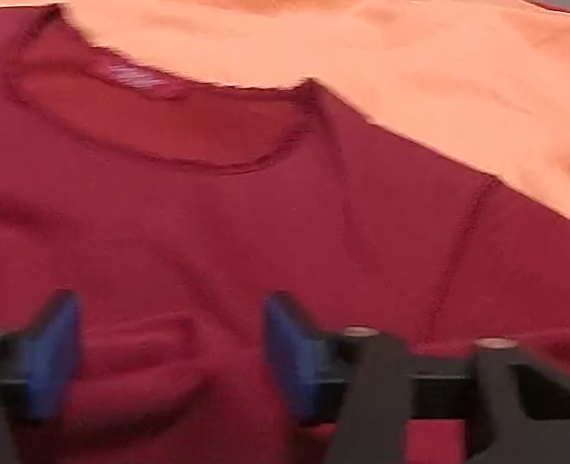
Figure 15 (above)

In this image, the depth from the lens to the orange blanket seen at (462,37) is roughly 0.450m.
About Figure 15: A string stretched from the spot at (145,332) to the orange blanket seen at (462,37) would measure 0.367m.
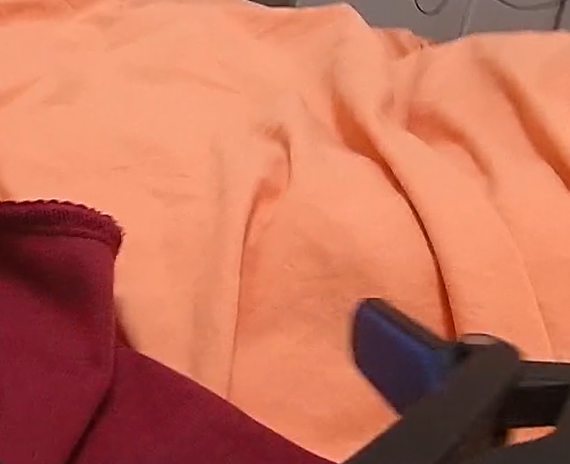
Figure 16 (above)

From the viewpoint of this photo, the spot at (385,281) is 0.245m away.
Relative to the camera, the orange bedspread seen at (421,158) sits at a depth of 0.293m.
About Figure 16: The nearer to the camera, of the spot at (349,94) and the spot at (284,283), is the spot at (284,283).
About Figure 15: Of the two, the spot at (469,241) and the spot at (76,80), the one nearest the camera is the spot at (469,241).
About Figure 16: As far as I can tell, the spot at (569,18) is 1.601m from the camera.
